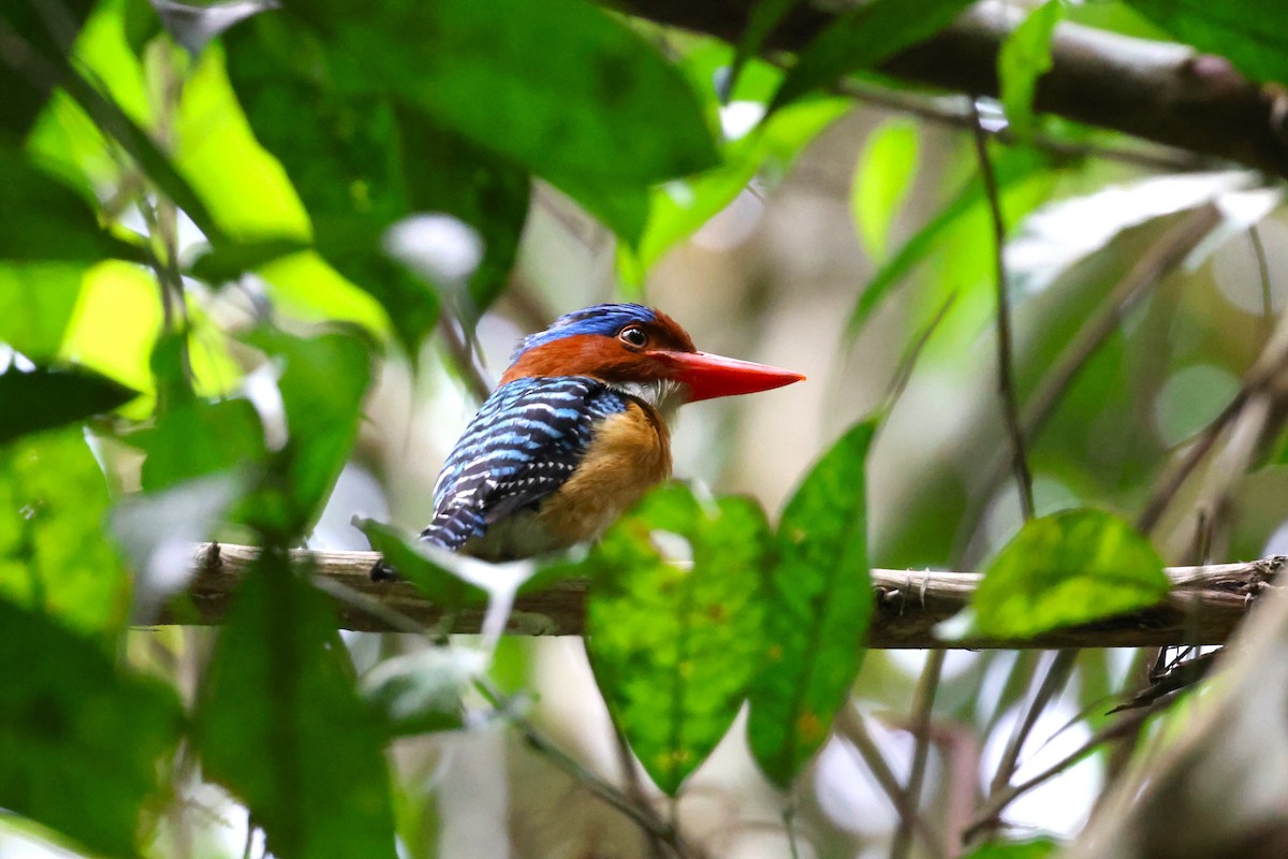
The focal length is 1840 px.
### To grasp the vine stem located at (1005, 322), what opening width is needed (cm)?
approx. 0.4 cm

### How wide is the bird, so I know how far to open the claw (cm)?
approx. 7.4 cm

